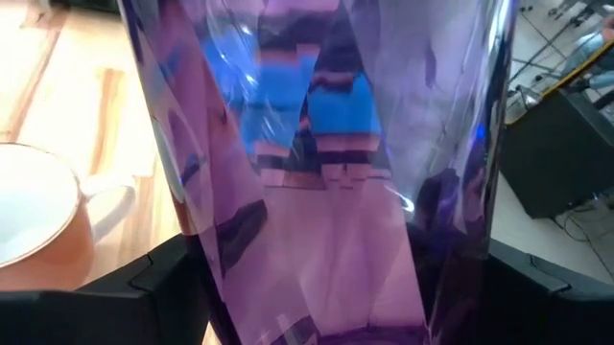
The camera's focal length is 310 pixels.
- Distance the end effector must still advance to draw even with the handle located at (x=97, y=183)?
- 4.9 inches
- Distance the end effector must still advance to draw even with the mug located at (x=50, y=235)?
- 2.9 inches
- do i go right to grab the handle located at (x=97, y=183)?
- no
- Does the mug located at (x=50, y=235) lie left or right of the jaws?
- left
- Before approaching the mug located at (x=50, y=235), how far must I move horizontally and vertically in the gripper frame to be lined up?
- 6.8 inches to the left, 1.9 inches down
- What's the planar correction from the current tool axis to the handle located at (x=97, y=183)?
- 6.7 inches to the left, 1.3 inches down
